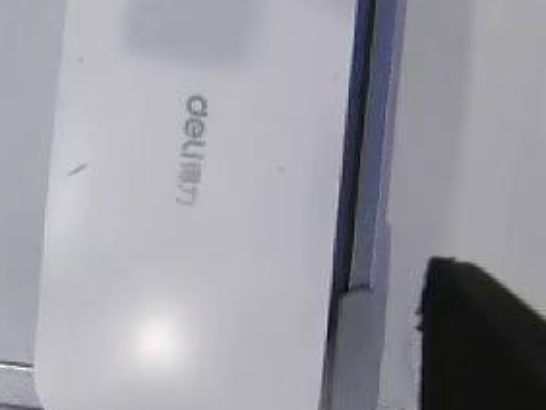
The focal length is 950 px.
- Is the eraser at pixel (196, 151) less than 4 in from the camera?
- No.
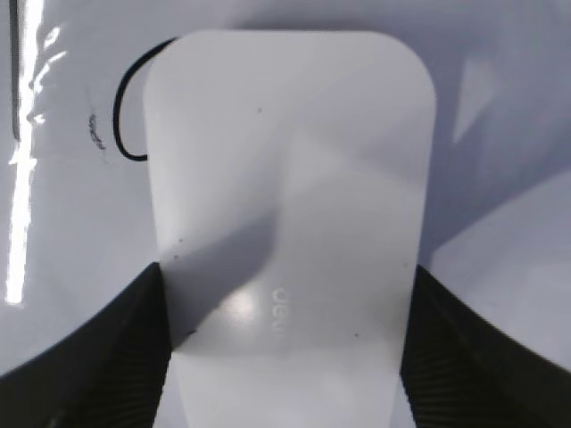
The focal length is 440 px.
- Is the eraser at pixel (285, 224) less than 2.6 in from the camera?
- No.
